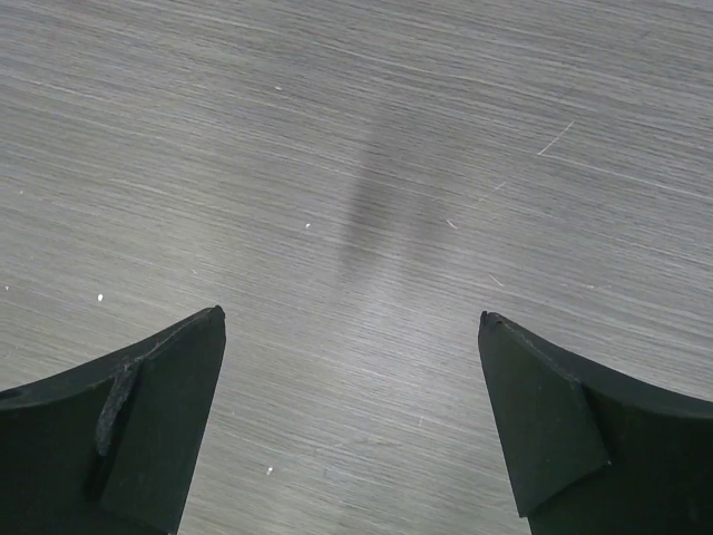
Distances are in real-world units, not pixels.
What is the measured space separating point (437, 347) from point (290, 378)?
109 mm

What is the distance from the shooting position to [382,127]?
0.277 metres

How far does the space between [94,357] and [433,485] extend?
0.916 feet

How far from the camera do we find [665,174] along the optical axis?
0.260m

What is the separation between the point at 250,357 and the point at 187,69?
203 mm

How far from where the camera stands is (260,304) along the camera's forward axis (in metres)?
0.312

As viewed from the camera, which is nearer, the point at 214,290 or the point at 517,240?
the point at 517,240

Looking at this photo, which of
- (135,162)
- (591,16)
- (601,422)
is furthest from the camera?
(135,162)

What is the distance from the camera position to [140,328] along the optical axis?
0.328m

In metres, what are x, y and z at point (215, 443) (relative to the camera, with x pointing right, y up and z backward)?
(-0.111, -0.138, -0.339)

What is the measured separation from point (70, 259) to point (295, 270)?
175mm

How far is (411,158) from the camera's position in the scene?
27.9 centimetres

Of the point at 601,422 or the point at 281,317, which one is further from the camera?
the point at 281,317

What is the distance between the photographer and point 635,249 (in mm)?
271

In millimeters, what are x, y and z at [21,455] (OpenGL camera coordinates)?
(-47, -26, -60)

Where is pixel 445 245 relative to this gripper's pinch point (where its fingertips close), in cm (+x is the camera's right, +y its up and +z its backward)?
(6.0, 3.2, -13.7)

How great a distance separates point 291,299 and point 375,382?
85mm

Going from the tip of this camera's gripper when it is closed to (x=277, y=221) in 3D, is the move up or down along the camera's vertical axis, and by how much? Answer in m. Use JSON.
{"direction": "up", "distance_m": 0.049}

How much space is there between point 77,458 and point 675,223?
315mm

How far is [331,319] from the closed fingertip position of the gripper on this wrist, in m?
0.159

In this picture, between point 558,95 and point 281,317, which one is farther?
point 281,317

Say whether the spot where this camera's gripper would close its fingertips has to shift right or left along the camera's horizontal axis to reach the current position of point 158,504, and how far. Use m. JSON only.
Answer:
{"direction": "left", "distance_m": 0.044}

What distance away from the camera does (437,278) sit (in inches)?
11.46

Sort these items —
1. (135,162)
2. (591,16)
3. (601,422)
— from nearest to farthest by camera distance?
(601,422) < (591,16) < (135,162)

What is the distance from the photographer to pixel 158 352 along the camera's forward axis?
0.101 m

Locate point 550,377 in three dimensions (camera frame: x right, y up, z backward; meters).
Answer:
(0.042, -0.024, -0.093)

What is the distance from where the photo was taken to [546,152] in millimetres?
267
